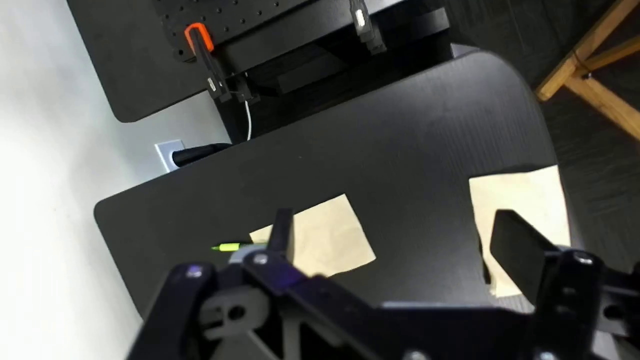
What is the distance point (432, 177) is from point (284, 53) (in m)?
0.269

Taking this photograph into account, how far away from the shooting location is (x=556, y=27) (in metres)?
1.361

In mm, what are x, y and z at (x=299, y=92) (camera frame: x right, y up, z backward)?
(-103, 390, -1606)

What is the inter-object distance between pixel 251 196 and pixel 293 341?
17.86 inches

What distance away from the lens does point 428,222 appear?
0.523 meters

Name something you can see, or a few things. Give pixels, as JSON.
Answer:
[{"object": "marker", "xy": [230, 247]}]

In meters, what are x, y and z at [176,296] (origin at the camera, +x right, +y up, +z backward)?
(-0.039, -0.030, -0.097)

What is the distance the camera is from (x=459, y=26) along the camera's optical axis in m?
1.428

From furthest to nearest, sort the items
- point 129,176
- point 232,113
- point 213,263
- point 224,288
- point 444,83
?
point 232,113 > point 129,176 > point 213,263 > point 444,83 > point 224,288

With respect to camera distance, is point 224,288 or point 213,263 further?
point 213,263

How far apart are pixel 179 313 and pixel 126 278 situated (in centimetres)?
61.7

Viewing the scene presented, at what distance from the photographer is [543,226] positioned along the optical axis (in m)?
0.488

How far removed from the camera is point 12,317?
558 millimetres

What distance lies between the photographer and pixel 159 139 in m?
1.080

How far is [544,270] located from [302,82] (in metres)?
1.515

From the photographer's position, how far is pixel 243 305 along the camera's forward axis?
4.42 inches

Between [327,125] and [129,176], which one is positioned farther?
[129,176]

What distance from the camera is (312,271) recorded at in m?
0.543
